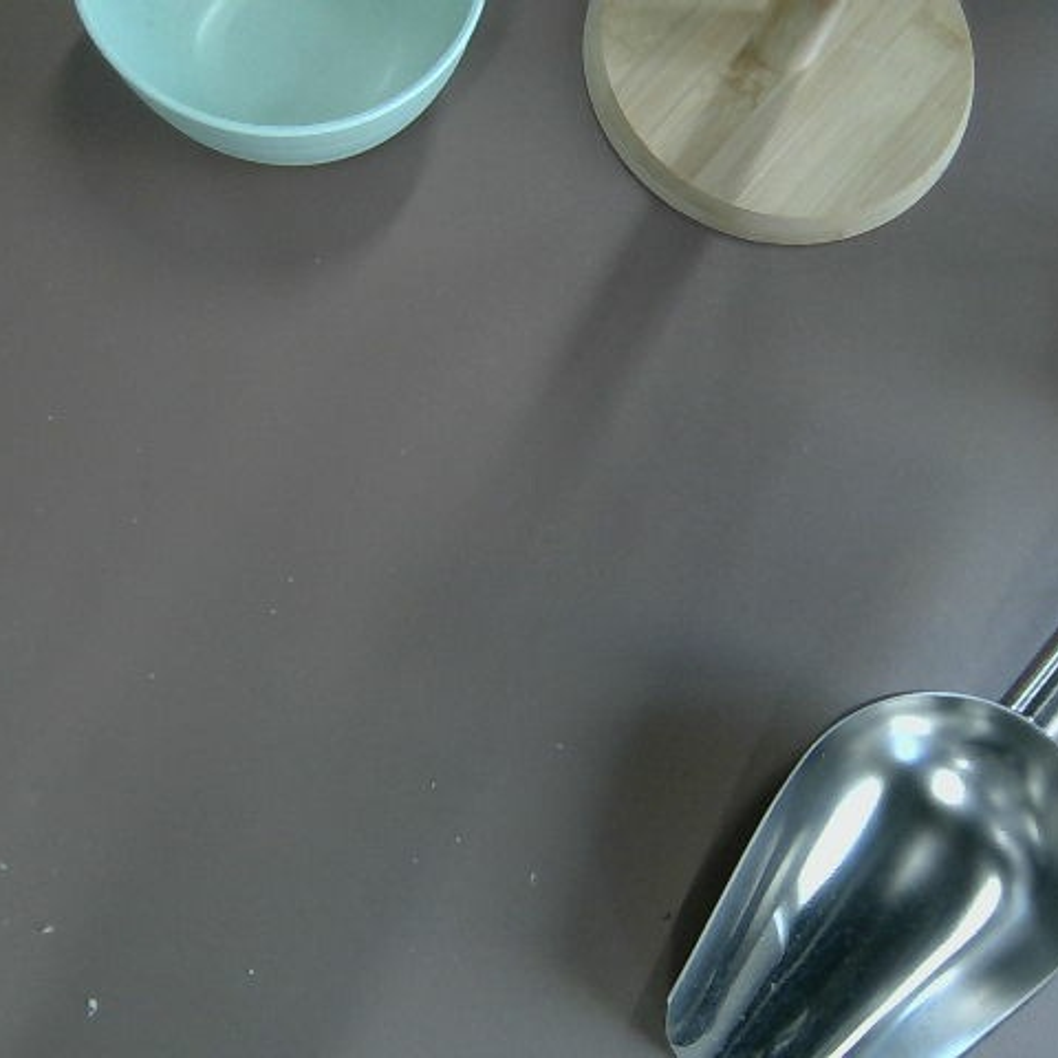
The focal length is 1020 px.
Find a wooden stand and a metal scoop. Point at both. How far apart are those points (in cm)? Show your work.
Wooden stand: at (783, 120), depth ≈ 37.6 cm
Metal scoop: at (920, 876), depth ≈ 32.1 cm
Gap in the image plane ≈ 26.2 cm
Depth gap = 37.6 - 32.1 = 5.5 cm
Total distance = √(gap in the image plane² + depth gap²) = √(26.2² + 5.5²) = 26.8 cm
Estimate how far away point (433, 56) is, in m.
0.348
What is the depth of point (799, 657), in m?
0.349
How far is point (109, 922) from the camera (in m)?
0.317
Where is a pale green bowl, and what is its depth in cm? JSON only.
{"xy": [283, 82], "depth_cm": 37.1}
